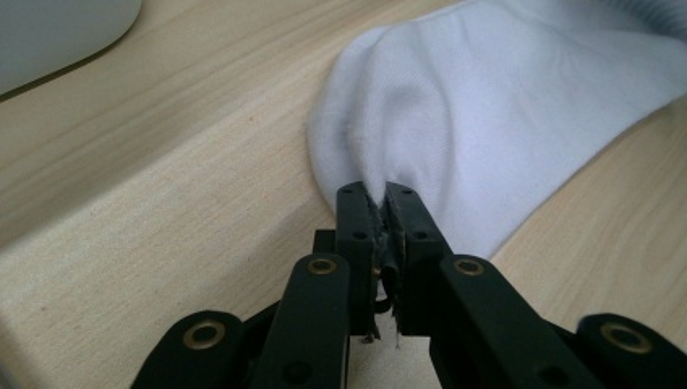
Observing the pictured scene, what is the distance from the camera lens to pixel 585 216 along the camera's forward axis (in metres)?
0.136

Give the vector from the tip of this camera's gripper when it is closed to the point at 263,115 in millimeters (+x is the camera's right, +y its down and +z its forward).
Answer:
(-37, -35, 9)

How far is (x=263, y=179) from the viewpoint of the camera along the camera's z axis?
0.376ft

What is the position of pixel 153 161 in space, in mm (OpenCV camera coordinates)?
(-59, -10, 109)

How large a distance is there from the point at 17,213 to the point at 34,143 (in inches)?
0.85

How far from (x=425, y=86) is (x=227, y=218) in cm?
7.7

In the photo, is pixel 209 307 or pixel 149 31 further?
pixel 149 31

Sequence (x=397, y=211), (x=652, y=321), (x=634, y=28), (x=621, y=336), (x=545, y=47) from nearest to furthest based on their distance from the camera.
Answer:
(x=621, y=336) → (x=397, y=211) → (x=652, y=321) → (x=545, y=47) → (x=634, y=28)

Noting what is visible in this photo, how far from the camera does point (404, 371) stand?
10.3 centimetres

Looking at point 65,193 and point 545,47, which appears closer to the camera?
point 65,193

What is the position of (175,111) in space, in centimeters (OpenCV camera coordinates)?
(-5.6, -2.8, 11.6)

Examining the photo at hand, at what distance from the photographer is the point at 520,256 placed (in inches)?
4.89

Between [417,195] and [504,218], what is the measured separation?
0.179ft

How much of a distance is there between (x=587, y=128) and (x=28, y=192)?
19.9 cm

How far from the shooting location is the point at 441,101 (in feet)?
0.390

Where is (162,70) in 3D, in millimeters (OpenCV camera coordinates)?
(-62, -43, 120)

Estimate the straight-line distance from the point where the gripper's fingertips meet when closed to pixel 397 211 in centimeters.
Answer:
3.0

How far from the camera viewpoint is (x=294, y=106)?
0.414 ft

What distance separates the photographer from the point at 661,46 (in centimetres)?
16.5

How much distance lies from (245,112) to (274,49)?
0.030 m

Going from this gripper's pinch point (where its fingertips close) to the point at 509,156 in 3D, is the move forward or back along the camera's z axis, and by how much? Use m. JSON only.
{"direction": "forward", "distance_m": 0.021}

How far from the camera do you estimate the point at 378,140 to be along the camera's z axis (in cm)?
10.3

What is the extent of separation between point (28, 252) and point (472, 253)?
0.126 metres

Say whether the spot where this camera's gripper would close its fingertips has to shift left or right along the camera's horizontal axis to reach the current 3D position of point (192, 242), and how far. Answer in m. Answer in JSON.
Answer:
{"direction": "left", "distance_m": 0.054}

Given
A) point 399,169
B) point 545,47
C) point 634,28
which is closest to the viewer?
point 399,169

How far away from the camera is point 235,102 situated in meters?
0.122

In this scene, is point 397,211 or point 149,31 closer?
point 397,211
